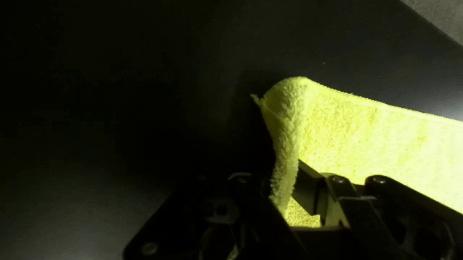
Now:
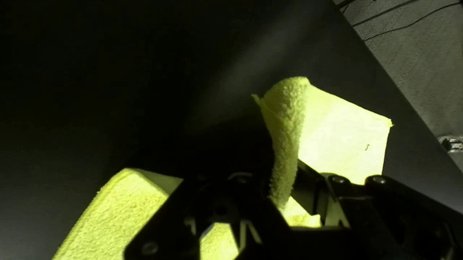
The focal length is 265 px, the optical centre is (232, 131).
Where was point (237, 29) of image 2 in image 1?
[229, 113]
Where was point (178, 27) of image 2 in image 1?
[132, 161]
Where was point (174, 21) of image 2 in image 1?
[121, 155]
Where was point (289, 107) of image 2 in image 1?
moved
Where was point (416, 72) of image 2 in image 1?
out of view
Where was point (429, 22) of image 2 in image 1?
out of view
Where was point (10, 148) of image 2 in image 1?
out of view
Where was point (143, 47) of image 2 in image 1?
[88, 221]
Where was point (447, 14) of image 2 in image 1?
out of view
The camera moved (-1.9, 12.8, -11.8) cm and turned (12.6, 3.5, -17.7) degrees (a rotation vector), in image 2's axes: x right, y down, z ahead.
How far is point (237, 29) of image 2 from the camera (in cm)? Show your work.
Same point in image 1: (229, 113)
Lens distortion: small
Corrected for the turn = (229, 113) rotated by (-12.6, -3.5, 17.7) degrees = (210, 168)
Parallax in y = 168 - 29 = 139 px
Pixels from centre = 168 - 131 = 37 px
Depth = (focal length * move down - pixels from centre * move ahead) / parallax = (265 * 12.8 - 37 * (-11.8)) / 139 = (3392 - (-436.6)) / 139 = 3828.6 / 139 = 27.5 cm
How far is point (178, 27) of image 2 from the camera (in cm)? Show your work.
Same point in image 1: (132, 161)
Lens distortion: small
Corrected for the turn = (132, 161) rotated by (-12.6, -3.5, 17.7) degrees = (95, 186)
Parallax in y = 186 - 27 = 159 px
Pixels from centre = 186 - 131 = 55 px
Depth = (focal length * move down - pixels from centre * move ahead) / parallax = (265 * 12.8 - 55 * (-11.8)) / 159 = (3392 - (-649)) / 159 = 4041 / 159 = 25.4 cm
